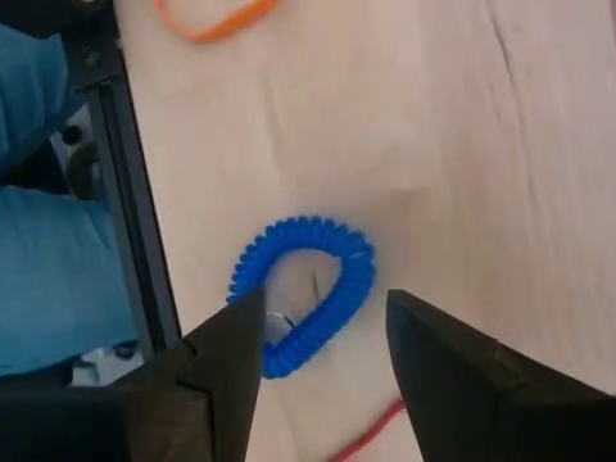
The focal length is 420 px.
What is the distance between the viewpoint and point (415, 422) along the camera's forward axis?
88 millimetres

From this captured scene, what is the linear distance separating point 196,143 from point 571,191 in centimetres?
11.8

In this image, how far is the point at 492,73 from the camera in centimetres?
11.9

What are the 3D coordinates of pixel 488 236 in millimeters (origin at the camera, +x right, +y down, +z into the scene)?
(53, 2, 123)

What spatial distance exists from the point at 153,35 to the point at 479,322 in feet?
0.482

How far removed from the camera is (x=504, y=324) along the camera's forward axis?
12.4 cm

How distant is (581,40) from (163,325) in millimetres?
162

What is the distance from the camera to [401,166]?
128mm

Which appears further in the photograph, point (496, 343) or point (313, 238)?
point (313, 238)

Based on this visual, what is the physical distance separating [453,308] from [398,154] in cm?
5.0

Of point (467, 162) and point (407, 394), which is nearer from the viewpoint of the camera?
point (407, 394)

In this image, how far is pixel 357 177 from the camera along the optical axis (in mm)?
132

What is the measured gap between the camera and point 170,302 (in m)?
0.156

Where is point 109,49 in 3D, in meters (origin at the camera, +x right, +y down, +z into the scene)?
(-0.073, -0.067, 0.150)

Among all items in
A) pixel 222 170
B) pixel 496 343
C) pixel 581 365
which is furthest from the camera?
pixel 222 170

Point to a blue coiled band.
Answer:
[304, 294]

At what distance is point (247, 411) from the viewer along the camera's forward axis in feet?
0.274

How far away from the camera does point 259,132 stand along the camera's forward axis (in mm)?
140
